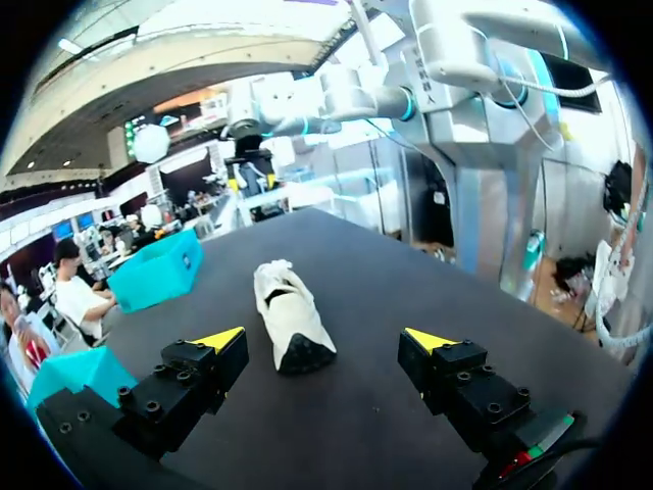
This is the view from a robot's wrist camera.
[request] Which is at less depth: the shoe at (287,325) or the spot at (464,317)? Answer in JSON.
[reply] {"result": "shoe at (287,325)"}
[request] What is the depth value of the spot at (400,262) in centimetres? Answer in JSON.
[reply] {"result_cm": 50.9}
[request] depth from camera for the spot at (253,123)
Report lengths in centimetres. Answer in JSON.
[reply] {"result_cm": 48.2}
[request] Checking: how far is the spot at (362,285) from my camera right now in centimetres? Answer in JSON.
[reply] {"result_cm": 45.8}
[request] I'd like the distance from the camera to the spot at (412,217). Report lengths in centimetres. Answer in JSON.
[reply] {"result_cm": 204.9}
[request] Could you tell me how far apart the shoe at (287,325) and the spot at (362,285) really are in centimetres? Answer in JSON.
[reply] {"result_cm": 24.6}
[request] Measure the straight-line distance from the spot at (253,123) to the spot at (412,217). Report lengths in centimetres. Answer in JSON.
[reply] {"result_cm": 190.4}
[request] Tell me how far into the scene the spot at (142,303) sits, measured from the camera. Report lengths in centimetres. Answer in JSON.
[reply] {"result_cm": 49.9}
